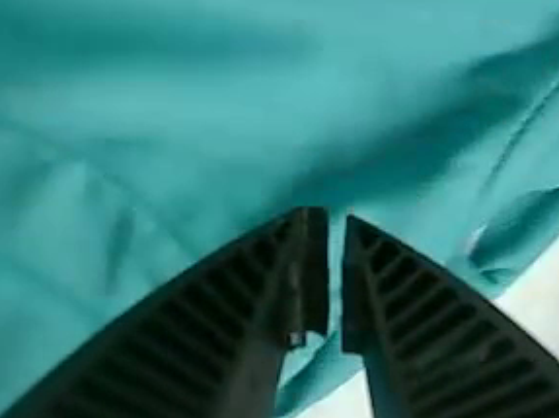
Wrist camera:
Depth of point (x=281, y=205) from the viewer? Measure in centimeters. A rough figure will do. Tell me briefly.
Somewhere near 21 centimetres.

Which has the larger distance to the camera, point (x=392, y=212) or point (x=450, y=415)? Tell me briefly.
Point (x=392, y=212), I'd say.

How far from the camera would you say point (x=484, y=65) is? Measure in centimeters. A rough figure will do. Tell me briefly.
About 20 centimetres.

How far back from the lens is point (x=534, y=257)? Measure in centimeters. A rough figure will do. Tell me briefly.
Roughly 21 centimetres.

If I'm looking through this camera, how far away is point (x=431, y=34)? Measure in centimeters. A rough figure will do. Tell me briefly.
Roughly 20 centimetres.

